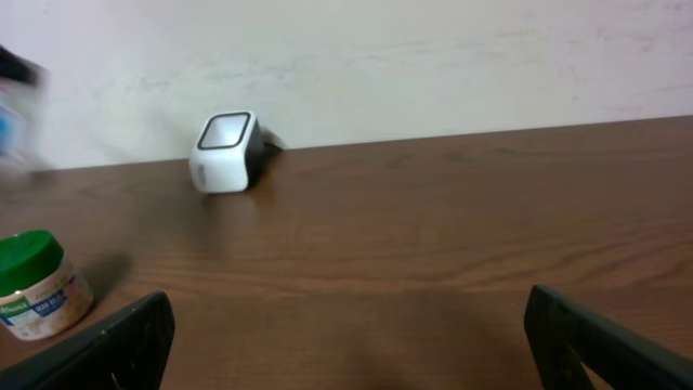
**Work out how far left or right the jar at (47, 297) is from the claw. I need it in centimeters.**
26.0 centimeters left

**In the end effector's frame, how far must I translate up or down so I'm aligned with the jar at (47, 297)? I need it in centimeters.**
13.8 centimeters down

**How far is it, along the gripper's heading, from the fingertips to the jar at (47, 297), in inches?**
~6.5 inches

